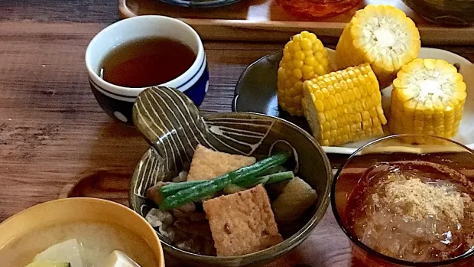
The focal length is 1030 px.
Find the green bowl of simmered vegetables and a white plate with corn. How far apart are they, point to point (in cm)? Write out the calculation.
Green bowl of simmered vegetables: pixel (226, 181), depth ~ 60.8 cm
White plate with corn: pixel (376, 86), depth ~ 65.4 cm
Gap across the image ~ 10.9 cm
Depth gap = 65.4 - 60.8 = 4.6 cm
Distance = sqrt(gap across the image**2 + depth gap**2) = sqrt(10.9**2 + 4.6**2) = 11.8 cm
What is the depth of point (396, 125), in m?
0.669
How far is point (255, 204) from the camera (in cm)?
59.5
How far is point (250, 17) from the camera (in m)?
0.739
